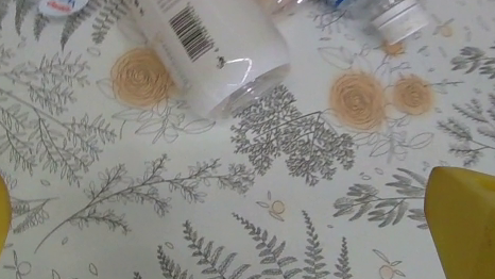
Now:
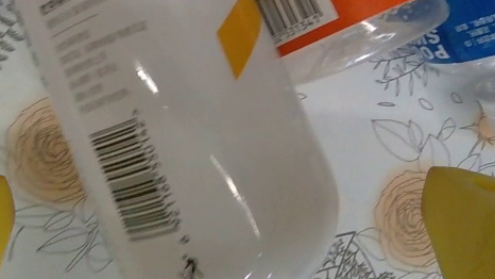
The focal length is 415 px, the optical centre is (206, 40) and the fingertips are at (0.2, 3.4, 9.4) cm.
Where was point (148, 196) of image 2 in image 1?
[198, 37]
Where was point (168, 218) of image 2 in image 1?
[208, 43]
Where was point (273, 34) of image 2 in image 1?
out of view
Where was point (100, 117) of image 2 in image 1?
[173, 11]
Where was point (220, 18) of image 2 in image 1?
out of view
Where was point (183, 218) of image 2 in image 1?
[214, 41]
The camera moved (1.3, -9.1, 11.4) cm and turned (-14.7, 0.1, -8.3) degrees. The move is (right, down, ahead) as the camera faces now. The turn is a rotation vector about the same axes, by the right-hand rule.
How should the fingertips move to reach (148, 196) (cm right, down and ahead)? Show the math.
Same point in image 1: (198, 37)
Lens distortion: small
Corrected for the turn = (198, 37) rotated by (14.7, -0.1, 8.3) degrees = (205, -73)
Disparity in y = -73 − 196 = -269 px
Pixels from centre = -73 − 40 = -113 px
Depth = (focal length × move down − pixels from centre × move ahead) / disparity = (415 × (-9.1) − (-113) × 11.4) / (-269) = (-3776.5 − (-1288.2)) / (-269) = -2488.3 / (-269) = 9.3 cm
Right of the camera = (x − centre x) × depth / focal length = (148 − 206) × 9.3 / 415 = -1.3 cm
Down from the camera = (y − centre y) × depth / focal length = (196 − 40) × 9.3 / 415 = 3.5 cm
Offset = (right, down, depth) − fingertips = (-1.3, 3.5, 9.3) − (0.2, 3.4, 9.4) = (-1.5, 0.1, -0.1) cm
Between the fingers? yes
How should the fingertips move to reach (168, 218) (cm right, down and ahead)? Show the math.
Same point in image 1: (208, 43)
Lens distortion: small
Corrected for the turn = (208, 43) rotated by (14.7, -0.1, 8.3) degrees = (215, -65)
Disparity in y = -65 − 218 = -283 px
Pixels from centre = -65 − 40 = -105 px
Depth = (focal length × move down − pixels from centre × move ahead) / disparity = (415 × (-9.1) − (-105) × 11.4) / (-283) = (-3776.5 − (-1197)) / (-283) = -2579.5 / (-283) = 9.1 cm
Right of the camera = (x − centre x) × depth / focal length = (168 − 206) × 9.1 / 415 = -0.8 cm
Down from the camera = (y − centre y) × depth / focal length = (218 − 40) × 9.1 / 415 = 3.9 cm
Offset = (right, down, depth) − fingertips = (-0.8, 3.9, 9.1) − (0.2, 3.4, 9.4) = (-1.0, 0.5, -0.3) cm
Between the fingers? yes
